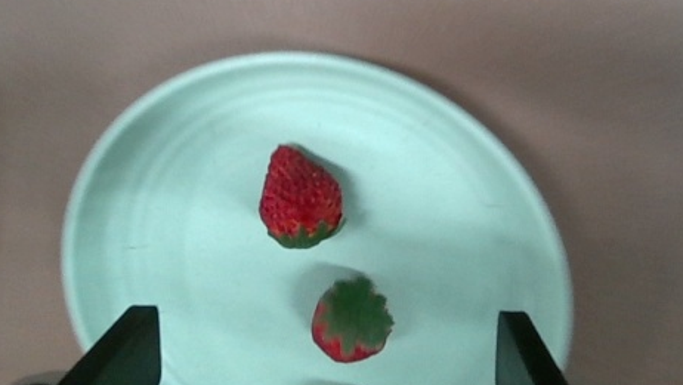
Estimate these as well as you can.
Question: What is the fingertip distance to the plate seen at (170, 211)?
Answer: 111mm.

